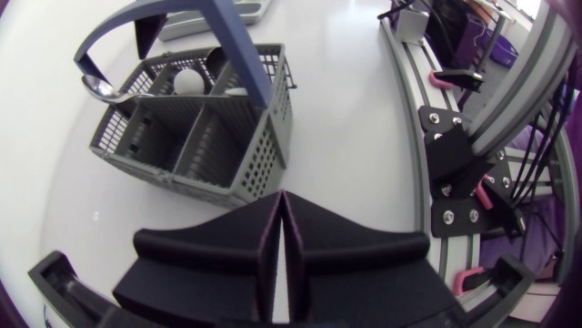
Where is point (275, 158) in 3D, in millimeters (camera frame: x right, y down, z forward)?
(-8, 10, 210)

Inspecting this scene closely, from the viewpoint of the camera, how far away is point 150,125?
24.3 centimetres

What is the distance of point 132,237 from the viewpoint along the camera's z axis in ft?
0.758

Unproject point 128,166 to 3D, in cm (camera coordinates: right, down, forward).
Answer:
(-16.1, 1.8, 17.1)

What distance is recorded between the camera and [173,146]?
284mm

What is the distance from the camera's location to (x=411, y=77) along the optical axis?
24.3 centimetres

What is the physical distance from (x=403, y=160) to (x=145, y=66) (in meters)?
0.401

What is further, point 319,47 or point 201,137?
point 319,47

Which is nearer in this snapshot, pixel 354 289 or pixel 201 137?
pixel 354 289

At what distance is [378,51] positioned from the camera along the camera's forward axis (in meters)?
0.334

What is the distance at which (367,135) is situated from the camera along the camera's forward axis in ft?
0.838

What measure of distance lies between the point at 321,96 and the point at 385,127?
0.103 m

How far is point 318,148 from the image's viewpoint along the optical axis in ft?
0.841

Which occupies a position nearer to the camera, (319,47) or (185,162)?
(185,162)

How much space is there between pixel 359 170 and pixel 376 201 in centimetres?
4.3

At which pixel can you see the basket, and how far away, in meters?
(232, 150), 0.242 meters

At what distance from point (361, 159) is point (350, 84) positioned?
129mm

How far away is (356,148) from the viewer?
0.817ft
